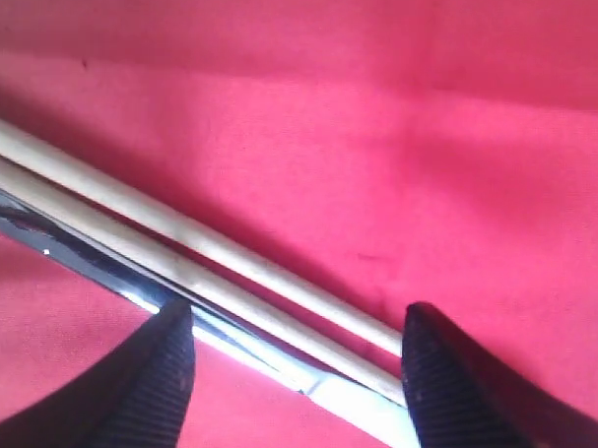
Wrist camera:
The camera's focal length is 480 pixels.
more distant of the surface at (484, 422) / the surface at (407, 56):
The surface at (407, 56).
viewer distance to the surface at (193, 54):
11.0 centimeters.
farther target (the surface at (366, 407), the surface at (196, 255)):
The surface at (366, 407).
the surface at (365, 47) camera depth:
11.8 centimeters.
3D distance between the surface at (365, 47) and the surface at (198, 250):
6.7 centimeters.
